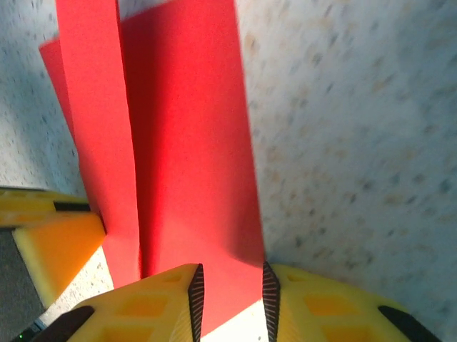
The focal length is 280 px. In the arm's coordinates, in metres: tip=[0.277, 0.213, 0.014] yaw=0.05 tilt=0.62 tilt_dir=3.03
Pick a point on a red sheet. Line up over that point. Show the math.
Red sheet: at (197, 192)
Spot straight below the gripper: (244, 266)
Gap right in the picture ~ -0.019 m
Gap up in the picture ~ 0.024 m
Picture right, in the arm's axes = (cos(yaw), sin(yaw)) = (cos(0.05), sin(0.05)) = (0.999, 0.050)
Picture up, in the arm's axes = (-sin(yaw), cos(yaw)) = (-0.050, 0.999)
Move = gap right * picture right + gap up * picture up = -0.019 * (0.999, 0.050) + 0.024 * (-0.050, 0.999) = (-0.020, 0.023) m
Target = tip + move = (0.277, 0.213) + (-0.020, 0.023) = (0.257, 0.236) m
Length of the move = sqrt((-0.020)**2 + 0.023**2) = 0.030 m
Lined up before moving (within 0.02 m)? 0.030 >= 0.02, so no
